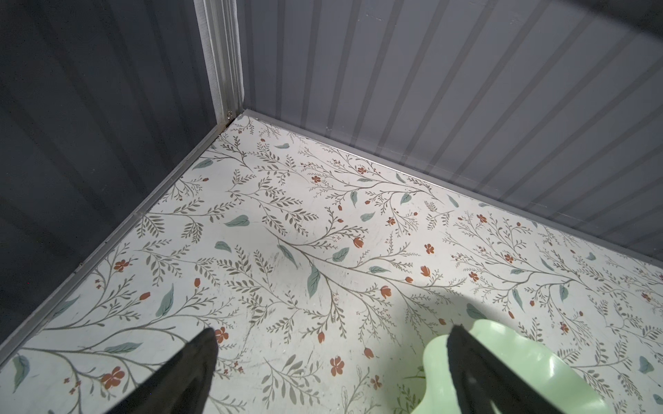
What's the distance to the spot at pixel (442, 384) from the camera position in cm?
roughly 24.0 centimetres

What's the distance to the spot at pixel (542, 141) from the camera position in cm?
roughly 39.7 centimetres

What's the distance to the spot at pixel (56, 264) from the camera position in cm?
roughly 26.5 centimetres

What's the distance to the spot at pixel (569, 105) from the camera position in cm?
roughly 35.1 centimetres

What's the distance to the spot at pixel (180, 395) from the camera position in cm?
roughly 7.2 centimetres

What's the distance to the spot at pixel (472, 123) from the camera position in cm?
roughly 40.7 centimetres

